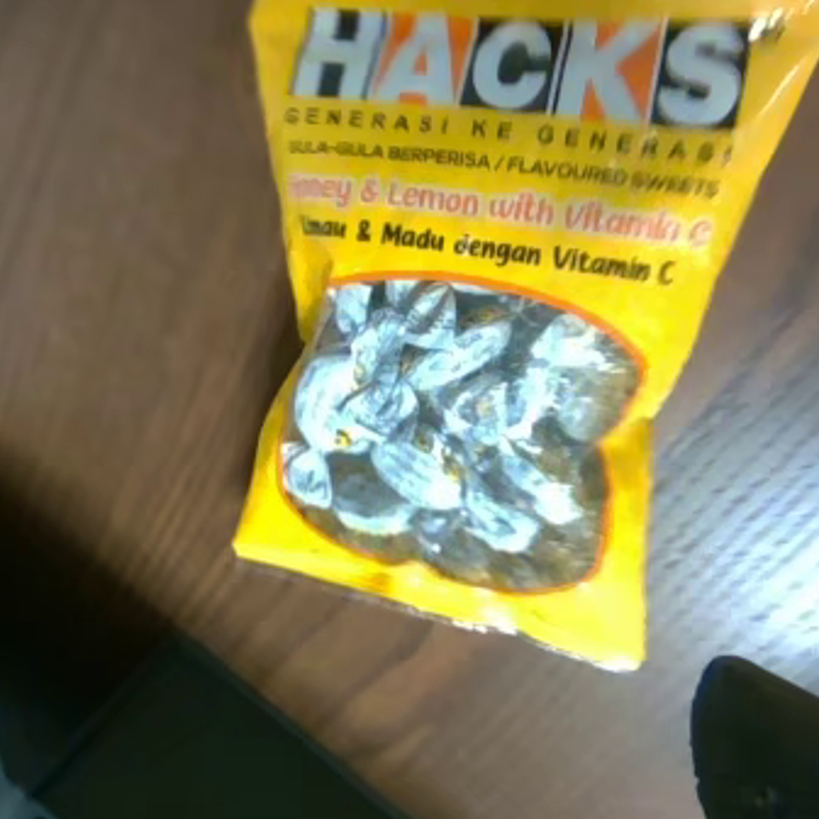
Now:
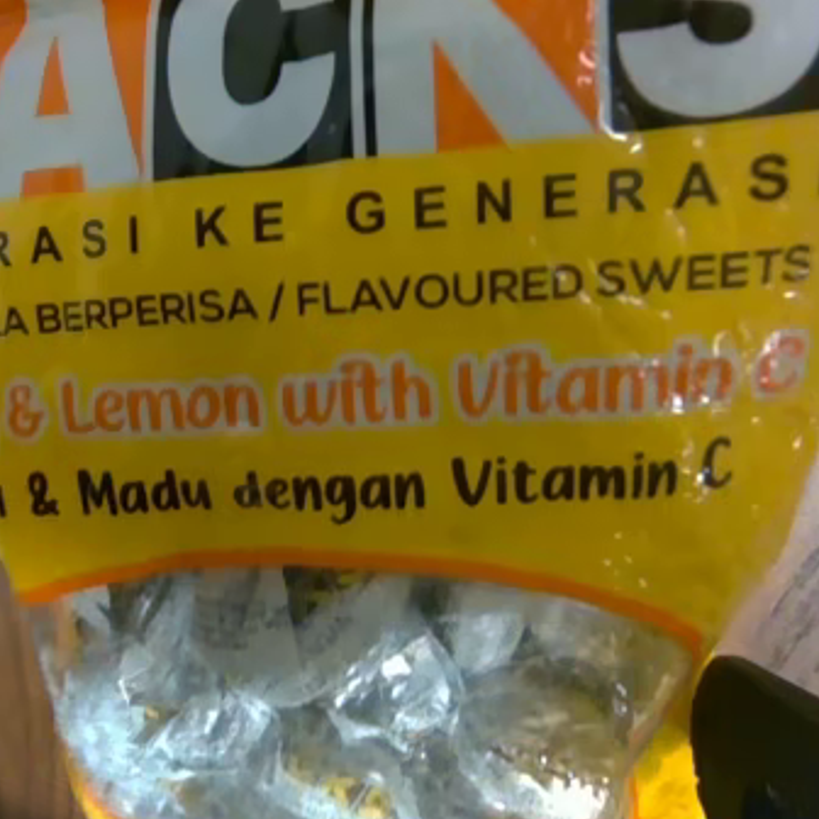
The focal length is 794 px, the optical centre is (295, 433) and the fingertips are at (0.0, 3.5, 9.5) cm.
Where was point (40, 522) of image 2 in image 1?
[358, 244]
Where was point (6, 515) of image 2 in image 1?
[343, 238]
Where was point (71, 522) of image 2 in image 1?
[374, 246]
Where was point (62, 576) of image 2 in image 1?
[360, 272]
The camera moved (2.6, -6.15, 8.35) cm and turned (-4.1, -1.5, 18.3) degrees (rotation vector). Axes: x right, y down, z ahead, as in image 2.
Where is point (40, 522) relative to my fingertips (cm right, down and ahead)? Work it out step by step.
Match in image 1: (358, 244)
Lens distortion: small
With the camera's turn undone = (358, 244) rotated by (4.1, 1.5, -18.3) degrees = (307, 170)
Parallax in y = 170 - 522 = -352 px
Pixels from centre = 170 - 433 = -263 px
Depth = (focal length * move down - pixels from centre * move ahead) / parallax = (794 * (-6.15) - (-263) * 8.35) / (-352) = (-4883.1 - (-2196.05)) / (-352) = -2687.05 / (-352) = 7.6 cm
Right of the camera = (x - centre x) * depth / focal length = (40 - 295) * 7.6 / 794 = -2.4 cm
Down from the camera = (y - centre y) * depth / focal length = (522 - 433) * 7.6 / 794 = 0.9 cm
From the fingertips = (right, down, depth) - fingertips = (-2.4, 0.9, 7.6) - (0.0, 3.5, 9.5) = (-2.4, -2.6, -1.9) cm
Between the fingers? no
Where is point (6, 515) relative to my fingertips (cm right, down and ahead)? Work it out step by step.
Match in image 1: (343, 238)
Lens distortion: small
With the camera's turn undone = (343, 238) rotated by (4.1, 1.5, -18.3) degrees = (291, 169)
Parallax in y = 169 - 515 = -346 px
Pixels from centre = 169 - 433 = -264 px
Depth = (focal length * move down - pixels from centre * move ahead) / parallax = (794 * (-6.15) - (-264) * 8.35) / (-346) = (-4883.1 - (-2204.4)) / (-346) = -2678.7 / (-346) = 7.7 cm
Right of the camera = (x - centre x) * depth / focal length = (6 - 295) * 7.7 / 794 = -2.8 cm
Down from the camera = (y - centre y) * depth / focal length = (515 - 433) * 7.7 / 794 = 0.8 cm
From the fingertips = (right, down, depth) - fingertips = (-2.8, 0.8, 7.7) - (0.0, 3.5, 9.5) = (-2.8, -2.7, -1.8) cm
Between the fingers? no
